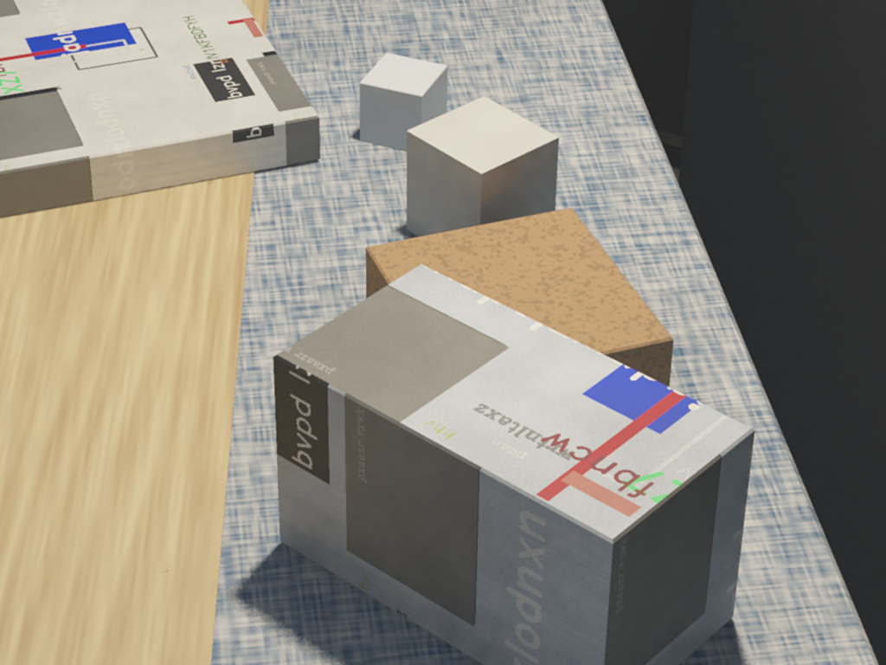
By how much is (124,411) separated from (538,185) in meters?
0.182

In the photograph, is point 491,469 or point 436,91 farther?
point 436,91

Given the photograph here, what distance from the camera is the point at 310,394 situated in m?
0.678

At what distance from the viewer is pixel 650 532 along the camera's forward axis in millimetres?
630

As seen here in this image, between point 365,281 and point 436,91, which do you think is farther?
point 436,91

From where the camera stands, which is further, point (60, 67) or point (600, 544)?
point (60, 67)

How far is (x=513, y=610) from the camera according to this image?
65.8 centimetres

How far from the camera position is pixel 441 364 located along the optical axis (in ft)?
2.229

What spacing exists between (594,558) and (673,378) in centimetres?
18.6

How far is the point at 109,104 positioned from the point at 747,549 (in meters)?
0.333

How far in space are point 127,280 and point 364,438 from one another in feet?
0.664

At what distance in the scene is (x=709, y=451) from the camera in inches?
25.47

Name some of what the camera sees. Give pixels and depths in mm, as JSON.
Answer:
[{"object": "box", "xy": [508, 481], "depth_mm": 635}]

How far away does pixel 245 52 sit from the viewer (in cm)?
94.3

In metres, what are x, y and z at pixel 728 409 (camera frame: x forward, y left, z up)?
(0.785, -0.098, -0.026)

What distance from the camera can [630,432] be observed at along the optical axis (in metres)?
0.654

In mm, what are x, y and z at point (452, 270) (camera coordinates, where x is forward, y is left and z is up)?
(801, -3, 22)

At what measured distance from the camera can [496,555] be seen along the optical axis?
0.652 metres
